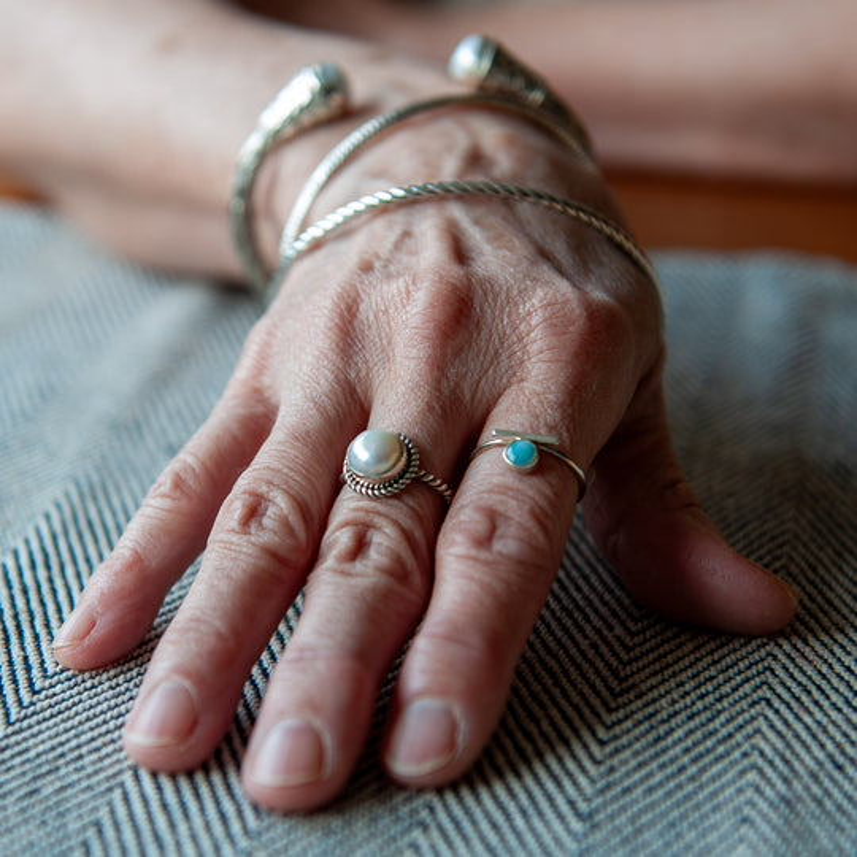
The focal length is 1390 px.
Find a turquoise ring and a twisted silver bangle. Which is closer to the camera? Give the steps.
Turquoise ring: pixel (530, 453), depth ≈ 23.7 cm
Twisted silver bangle: pixel (464, 191), depth ≈ 28.0 cm
Compare the depths: 23.7 < 28.0
Closer: turquoise ring
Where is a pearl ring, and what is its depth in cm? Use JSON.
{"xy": [386, 465], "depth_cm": 23.6}
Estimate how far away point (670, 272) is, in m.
0.370
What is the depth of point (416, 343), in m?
0.255
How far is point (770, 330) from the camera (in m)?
0.346
